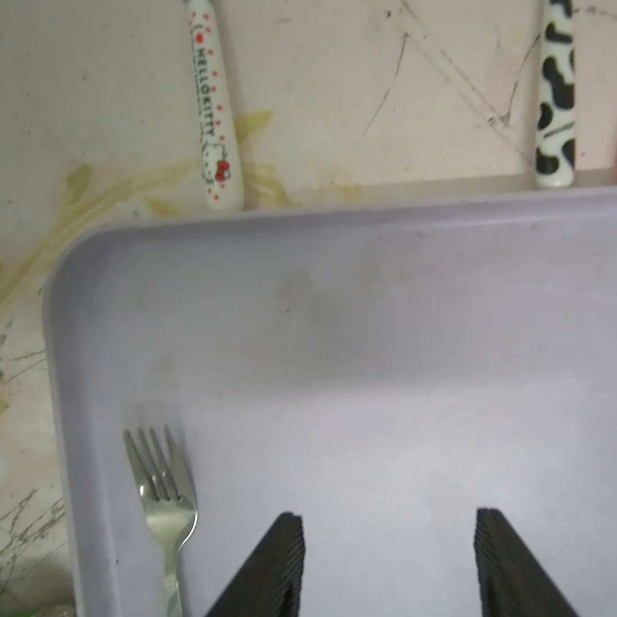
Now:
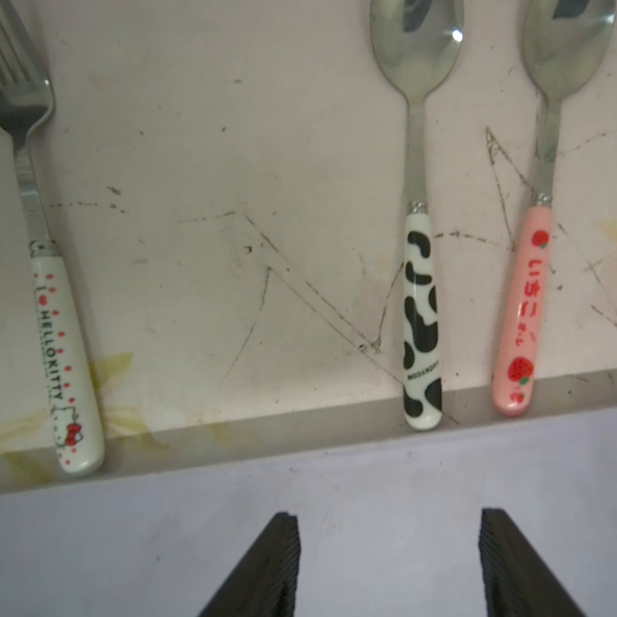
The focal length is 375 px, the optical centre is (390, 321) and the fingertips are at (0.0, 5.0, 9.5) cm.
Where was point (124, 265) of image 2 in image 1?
[268, 23]
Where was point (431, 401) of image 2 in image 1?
[567, 159]
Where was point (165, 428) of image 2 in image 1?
[298, 188]
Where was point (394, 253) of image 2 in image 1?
[529, 26]
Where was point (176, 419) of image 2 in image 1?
[309, 180]
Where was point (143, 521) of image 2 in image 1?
[277, 268]
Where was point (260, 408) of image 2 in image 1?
[389, 175]
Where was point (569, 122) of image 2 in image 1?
out of view
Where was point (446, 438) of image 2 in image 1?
[578, 198]
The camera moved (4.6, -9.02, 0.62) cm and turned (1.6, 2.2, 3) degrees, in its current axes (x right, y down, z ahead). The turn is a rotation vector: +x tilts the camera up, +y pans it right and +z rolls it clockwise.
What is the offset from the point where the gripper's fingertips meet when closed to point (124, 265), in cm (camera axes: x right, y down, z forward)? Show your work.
Match in image 1: (268, 23)
Lens distortion: small
Corrected for the turn = (268, 23) rotated by (-1.6, -2.2, -3) degrees = (240, 43)
Shift in y = 43 - 265 = -222 px
Pixels from centre = 43 - 321 = -278 px
Depth = (focal length * move down - pixels from centre * move ahead) / shift = (375 * (-9.02) - (-278) * 0.62) / (-222) = (-3382.5 - (-172.36)) / (-222) = -3210.14 / (-222) = 14.5 cm
Right of the camera ~ -10.3 cm
Down from the camera ~ -2.0 cm
Offset = (right, down, depth) - fingertips = (-10.3, -2.0, 14.5) - (0.0, 5.0, 9.5) = (-10.3, -7.0, 5.0) cm
Between the fingers? no
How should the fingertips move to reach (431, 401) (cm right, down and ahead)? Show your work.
Match in image 1: (567, 159)
Lens distortion: small
Corrected for the turn = (567, 159) rotated by (-1.6, -2.2, -3) degrees = (540, 165)
Shift in y = 165 - 401 = -236 px
Pixels from centre = 165 - 321 = -156 px
Depth = (focal length * move down - pixels from centre * move ahead) / shift = (375 * (-9.02) - (-156) * 0.62) / (-236) = (-3382.5 - (-96.72)) / (-236) = -3285.78 / (-236) = 13.9 cm
Right of the camera ~ 1.5 cm
Down from the camera ~ 2.8 cm
Offset = (right, down, depth) - fingertips = (1.5, 2.8, 13.9) - (0.0, 5.0, 9.5) = (1.5, -2.2, 4.4) cm
Between the fingers? no
